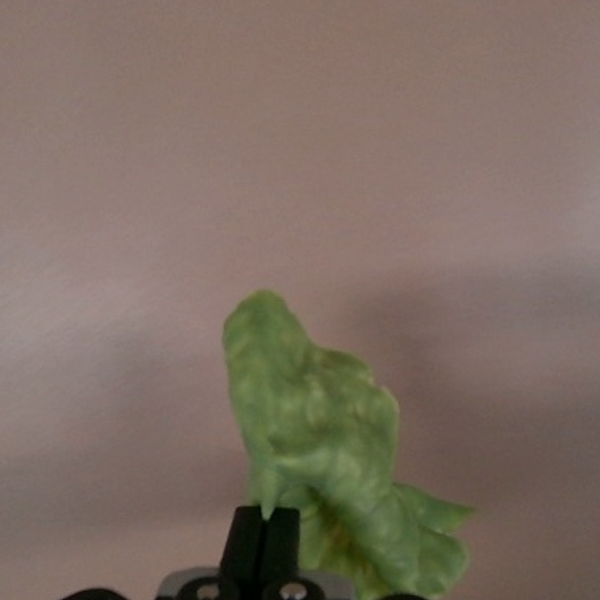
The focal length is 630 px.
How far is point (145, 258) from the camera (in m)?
0.31
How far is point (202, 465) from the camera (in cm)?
31.2
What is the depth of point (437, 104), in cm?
31.8
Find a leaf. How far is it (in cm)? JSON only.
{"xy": [325, 447], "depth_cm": 17.0}
